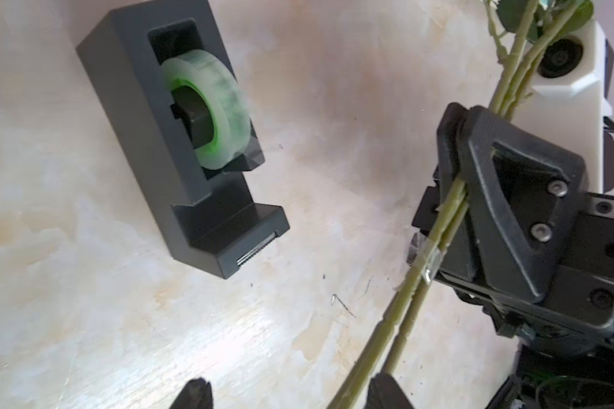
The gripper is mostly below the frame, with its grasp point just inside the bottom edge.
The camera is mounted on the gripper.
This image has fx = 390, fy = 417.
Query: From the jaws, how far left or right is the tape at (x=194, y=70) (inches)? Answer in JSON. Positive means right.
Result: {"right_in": -1.4}
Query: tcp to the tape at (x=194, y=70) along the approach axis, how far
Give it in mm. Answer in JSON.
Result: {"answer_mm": 93}
